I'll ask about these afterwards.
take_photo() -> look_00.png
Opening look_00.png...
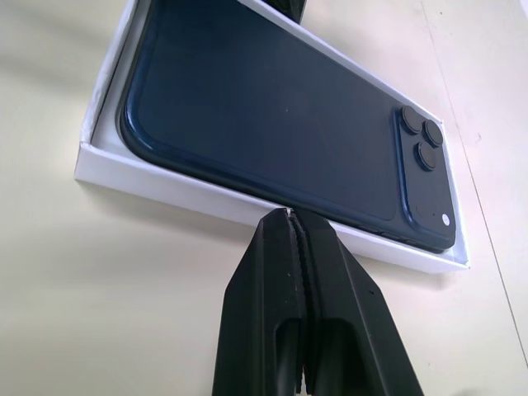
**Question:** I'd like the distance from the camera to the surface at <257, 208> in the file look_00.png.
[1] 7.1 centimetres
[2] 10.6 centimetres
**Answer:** 2

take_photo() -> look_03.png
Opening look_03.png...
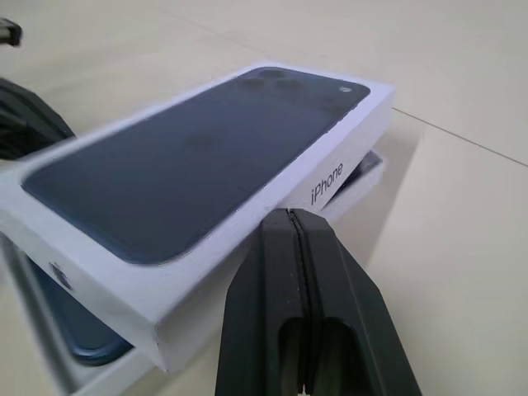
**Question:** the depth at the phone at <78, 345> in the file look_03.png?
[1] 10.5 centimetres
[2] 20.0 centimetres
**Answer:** 1

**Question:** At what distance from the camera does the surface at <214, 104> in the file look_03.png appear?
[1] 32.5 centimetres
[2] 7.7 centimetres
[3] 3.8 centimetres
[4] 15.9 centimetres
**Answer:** 4

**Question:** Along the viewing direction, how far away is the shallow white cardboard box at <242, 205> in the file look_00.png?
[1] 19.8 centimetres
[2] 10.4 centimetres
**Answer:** 2

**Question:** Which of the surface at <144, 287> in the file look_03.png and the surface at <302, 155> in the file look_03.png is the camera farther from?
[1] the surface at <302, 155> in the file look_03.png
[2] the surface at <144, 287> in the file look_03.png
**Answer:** 1

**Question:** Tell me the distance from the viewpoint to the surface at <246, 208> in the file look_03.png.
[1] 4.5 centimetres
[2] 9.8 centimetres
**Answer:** 2

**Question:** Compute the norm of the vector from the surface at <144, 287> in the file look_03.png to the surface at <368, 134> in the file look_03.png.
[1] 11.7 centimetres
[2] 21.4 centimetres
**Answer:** 1

